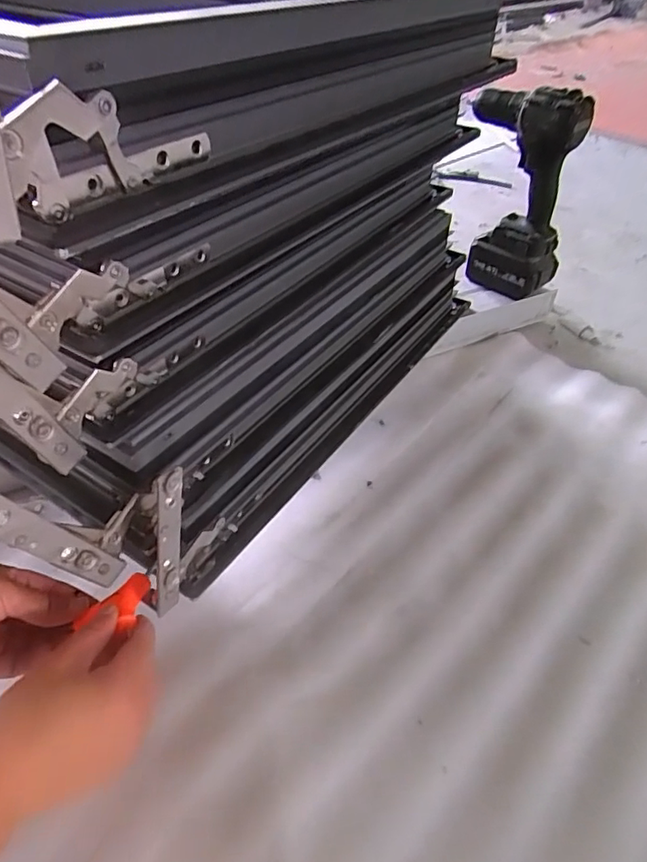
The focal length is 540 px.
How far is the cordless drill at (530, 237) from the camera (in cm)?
76.4
